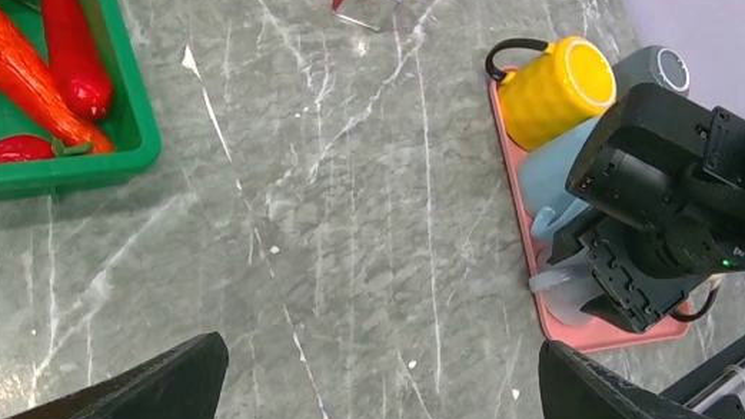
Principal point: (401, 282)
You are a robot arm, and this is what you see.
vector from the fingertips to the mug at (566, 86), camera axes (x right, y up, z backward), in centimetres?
(15.6, 19.5, -35.5)
